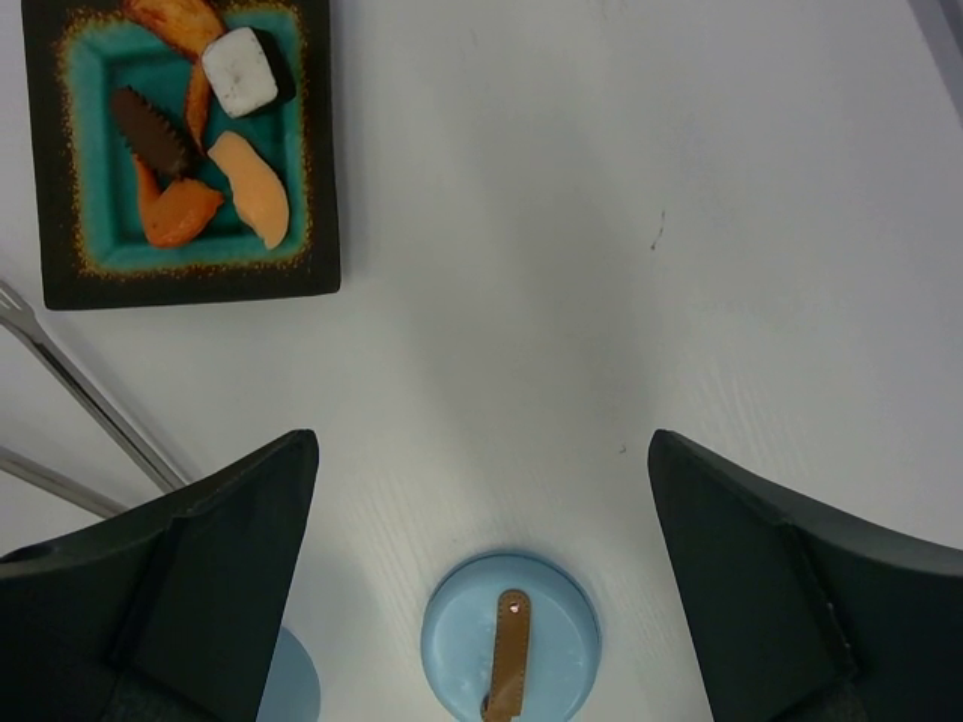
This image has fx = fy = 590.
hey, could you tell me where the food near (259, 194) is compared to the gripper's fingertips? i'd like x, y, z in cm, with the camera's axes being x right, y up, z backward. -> (-13.7, 12.4, -20.8)
